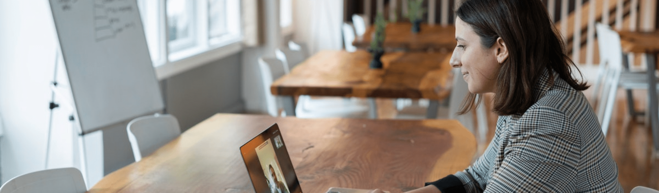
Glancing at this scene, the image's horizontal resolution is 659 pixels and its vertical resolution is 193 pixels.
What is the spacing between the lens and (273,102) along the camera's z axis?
13.4 feet

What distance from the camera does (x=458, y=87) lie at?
367cm

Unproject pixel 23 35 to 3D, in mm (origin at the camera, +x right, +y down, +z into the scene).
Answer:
(-1480, -297, 3254)

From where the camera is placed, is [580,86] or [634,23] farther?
[634,23]

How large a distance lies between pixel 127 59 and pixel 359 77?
1265 millimetres

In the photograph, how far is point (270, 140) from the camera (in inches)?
67.6

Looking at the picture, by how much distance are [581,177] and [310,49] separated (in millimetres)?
6749

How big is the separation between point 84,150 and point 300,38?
5052 mm

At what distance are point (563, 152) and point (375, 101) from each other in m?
2.89

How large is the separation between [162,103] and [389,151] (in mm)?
1818

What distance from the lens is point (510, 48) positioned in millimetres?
1413

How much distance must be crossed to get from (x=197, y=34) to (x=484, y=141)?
2381 millimetres

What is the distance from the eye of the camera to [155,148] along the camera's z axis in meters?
2.51

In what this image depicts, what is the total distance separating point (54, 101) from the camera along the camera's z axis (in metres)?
3.36

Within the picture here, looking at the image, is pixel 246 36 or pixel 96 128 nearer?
pixel 96 128

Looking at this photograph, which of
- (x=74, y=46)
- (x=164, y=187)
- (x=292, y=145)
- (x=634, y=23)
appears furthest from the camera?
(x=634, y=23)

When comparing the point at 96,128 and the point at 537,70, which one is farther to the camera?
the point at 96,128

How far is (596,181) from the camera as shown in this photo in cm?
143

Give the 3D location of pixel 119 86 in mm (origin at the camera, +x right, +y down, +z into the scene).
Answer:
(-1049, -51, 3365)

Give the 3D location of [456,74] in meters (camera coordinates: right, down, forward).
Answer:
(0.73, -0.13, 3.87)

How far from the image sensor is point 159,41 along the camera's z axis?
446 cm

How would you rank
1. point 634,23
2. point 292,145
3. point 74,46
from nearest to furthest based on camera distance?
point 292,145
point 74,46
point 634,23

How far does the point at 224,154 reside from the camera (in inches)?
89.0
